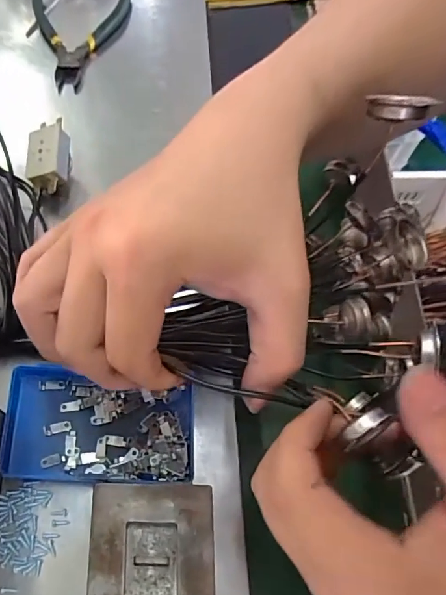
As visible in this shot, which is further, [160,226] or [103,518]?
[103,518]

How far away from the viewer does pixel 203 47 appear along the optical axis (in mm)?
650

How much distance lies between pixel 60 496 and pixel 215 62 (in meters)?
0.509

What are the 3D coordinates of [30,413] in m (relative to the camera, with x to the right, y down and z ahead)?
(-0.121, 0.073, 0.251)

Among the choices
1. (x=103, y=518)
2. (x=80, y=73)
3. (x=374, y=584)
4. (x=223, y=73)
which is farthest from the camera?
(x=223, y=73)

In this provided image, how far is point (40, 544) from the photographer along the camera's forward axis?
0.216m

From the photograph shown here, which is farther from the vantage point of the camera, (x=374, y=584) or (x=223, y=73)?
(x=223, y=73)

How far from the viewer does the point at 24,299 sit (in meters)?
0.182

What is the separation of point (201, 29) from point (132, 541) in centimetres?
61.1

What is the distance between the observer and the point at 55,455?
0.242 meters

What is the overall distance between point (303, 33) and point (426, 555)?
0.855ft

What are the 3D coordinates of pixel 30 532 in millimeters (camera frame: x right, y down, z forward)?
(-110, 136, 219)

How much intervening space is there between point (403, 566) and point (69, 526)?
0.553 ft

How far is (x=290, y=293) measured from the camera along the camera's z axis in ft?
0.623

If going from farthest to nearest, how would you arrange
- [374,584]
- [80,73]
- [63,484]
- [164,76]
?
[164,76], [80,73], [63,484], [374,584]

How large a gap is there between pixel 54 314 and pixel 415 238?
184 millimetres

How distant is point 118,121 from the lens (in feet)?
2.221

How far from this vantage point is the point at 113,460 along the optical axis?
0.799ft

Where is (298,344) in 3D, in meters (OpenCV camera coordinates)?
(0.028, 0.022, 0.191)

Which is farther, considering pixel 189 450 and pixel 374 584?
pixel 189 450

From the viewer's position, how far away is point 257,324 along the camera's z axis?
0.190m

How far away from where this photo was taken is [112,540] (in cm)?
20.4

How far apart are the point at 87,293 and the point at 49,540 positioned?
0.501 ft
